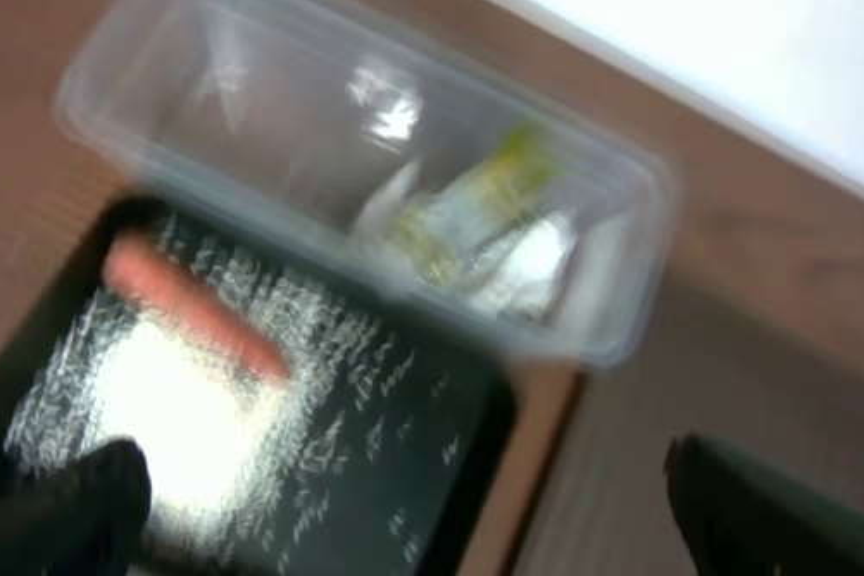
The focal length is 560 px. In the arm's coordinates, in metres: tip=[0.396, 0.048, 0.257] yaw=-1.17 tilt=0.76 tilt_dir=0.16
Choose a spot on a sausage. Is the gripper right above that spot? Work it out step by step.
Sausage: at (145, 276)
Where the gripper would land: (303, 434)
Error right in the image ≈ -0.098 m
Error up in the image ≈ 0.086 m
Image right, in the arm's axes = (cos(yaw), sin(yaw)) = (cos(-1.17), sin(-1.17)) = (0.390, -0.921)
Image up, in the arm's axes = (-sin(yaw), cos(yaw)) = (0.921, 0.390)
Move = error right * image right + error up * image up = -0.098 * (0.390, -0.921) + 0.086 * (0.921, 0.390) = (0.041, 0.124) m
Goal = tip + move = (0.396, 0.048) + (0.041, 0.124) = (0.437, 0.172) m
Length of the move = sqrt(0.041^2 + 0.124^2) = 0.131 m
Lined up (within 0.02 m)? 0.131 >= 0.02, so no
